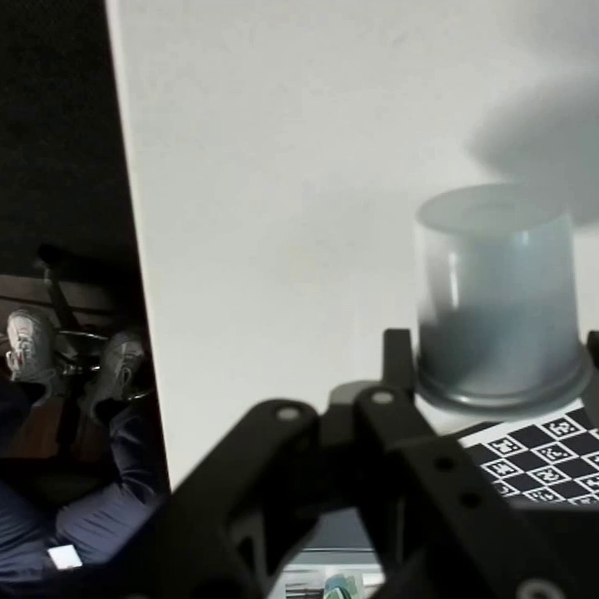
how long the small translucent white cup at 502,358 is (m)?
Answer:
Approximately 0.060 m.
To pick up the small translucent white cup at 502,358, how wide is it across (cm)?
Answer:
Something like 3.8 cm.
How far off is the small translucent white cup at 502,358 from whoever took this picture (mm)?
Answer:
Somewhere near 145 mm.
